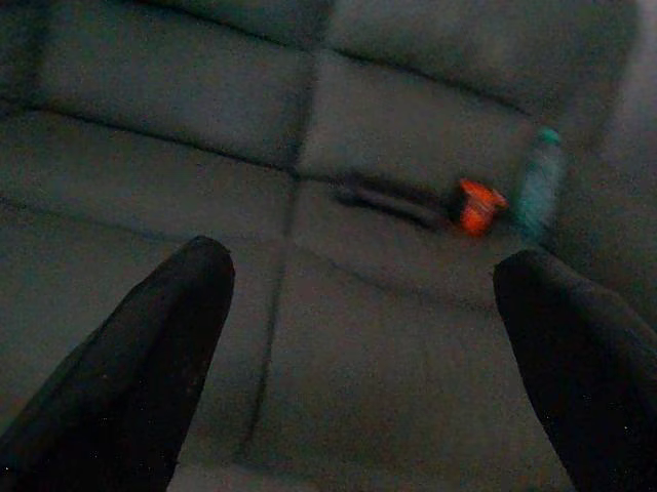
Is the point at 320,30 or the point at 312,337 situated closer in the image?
the point at 312,337

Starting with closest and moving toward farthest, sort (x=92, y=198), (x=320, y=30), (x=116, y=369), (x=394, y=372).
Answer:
(x=116, y=369), (x=394, y=372), (x=92, y=198), (x=320, y=30)

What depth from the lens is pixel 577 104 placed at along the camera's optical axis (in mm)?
889

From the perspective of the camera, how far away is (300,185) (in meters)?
0.807

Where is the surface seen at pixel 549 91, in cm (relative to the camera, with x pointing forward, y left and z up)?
(87.2, -46.4, 31.5)

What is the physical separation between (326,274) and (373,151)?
0.386m

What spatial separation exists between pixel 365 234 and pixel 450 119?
345mm

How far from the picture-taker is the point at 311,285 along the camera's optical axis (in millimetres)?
518

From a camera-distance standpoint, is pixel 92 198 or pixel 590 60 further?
pixel 590 60

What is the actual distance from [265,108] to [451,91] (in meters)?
0.383

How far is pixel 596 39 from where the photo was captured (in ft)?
2.759

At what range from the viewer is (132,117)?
82.2 cm

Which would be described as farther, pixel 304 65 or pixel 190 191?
pixel 304 65

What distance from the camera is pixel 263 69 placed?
0.833m

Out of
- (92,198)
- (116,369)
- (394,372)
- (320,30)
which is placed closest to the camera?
(116,369)

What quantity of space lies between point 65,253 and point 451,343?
458mm

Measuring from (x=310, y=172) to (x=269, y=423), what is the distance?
1.743 ft

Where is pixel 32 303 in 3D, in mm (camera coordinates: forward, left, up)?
(423, 303, -64)

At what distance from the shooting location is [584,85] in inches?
34.44

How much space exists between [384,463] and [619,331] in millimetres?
462

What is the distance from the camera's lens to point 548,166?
0.852m

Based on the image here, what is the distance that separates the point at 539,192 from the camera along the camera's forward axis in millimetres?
853

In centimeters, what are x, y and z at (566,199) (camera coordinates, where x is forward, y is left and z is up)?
(84.6, -48.4, 8.5)
